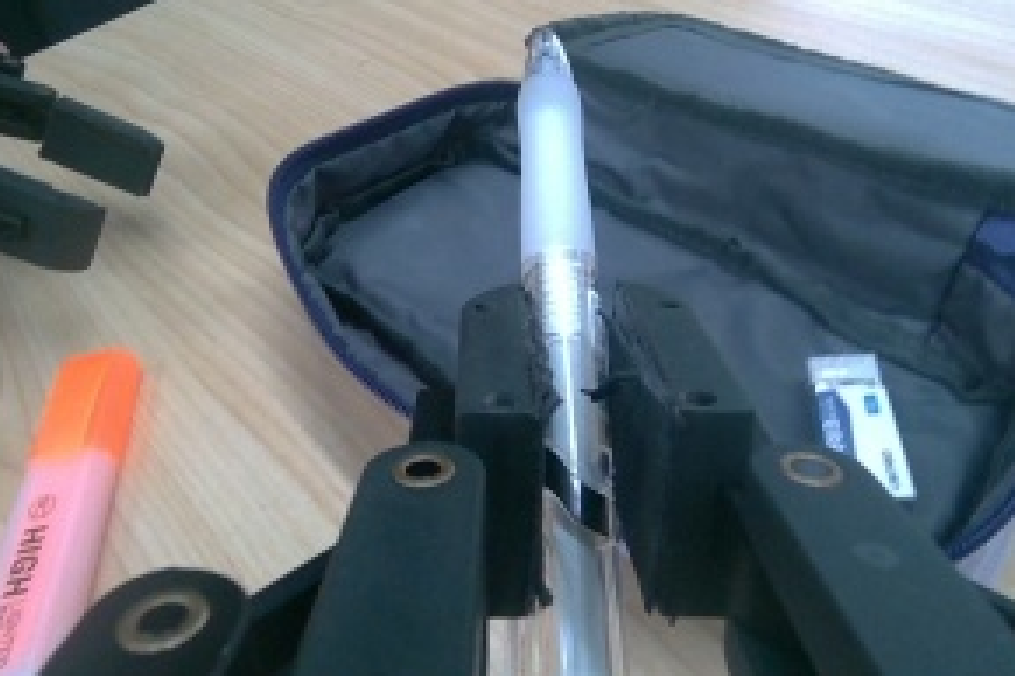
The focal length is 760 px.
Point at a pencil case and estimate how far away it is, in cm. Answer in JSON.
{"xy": [887, 215], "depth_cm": 21.5}
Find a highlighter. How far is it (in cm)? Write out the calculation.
Location: (54, 516)
Endpoints: (10, 529), (99, 560)
Size in pixels = √((99 − 10)² + (560 − 529)²) = 94 px
Actual size ≈ 2.4 cm
Depth = focal length × actual size / size in pixels = 760 × 2.4 / 94 = 19.4 cm
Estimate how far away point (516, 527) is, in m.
0.075
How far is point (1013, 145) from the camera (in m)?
0.220
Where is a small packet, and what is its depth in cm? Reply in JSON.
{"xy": [862, 418], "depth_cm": 18.4}
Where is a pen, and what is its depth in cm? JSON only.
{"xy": [554, 162], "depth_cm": 11.1}
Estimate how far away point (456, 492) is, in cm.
6.5
